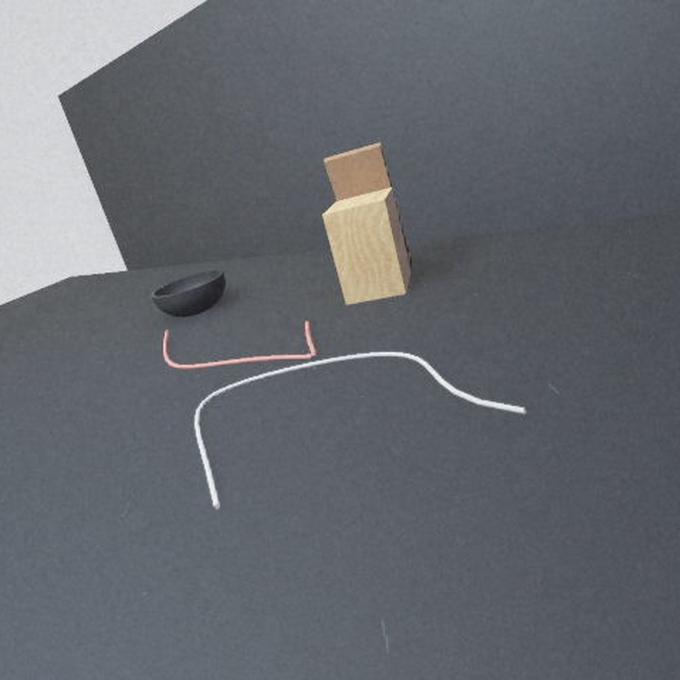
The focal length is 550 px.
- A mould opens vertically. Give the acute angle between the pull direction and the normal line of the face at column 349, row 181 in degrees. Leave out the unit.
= 73
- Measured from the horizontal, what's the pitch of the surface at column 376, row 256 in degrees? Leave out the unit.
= 90
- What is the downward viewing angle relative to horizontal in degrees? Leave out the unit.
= 21
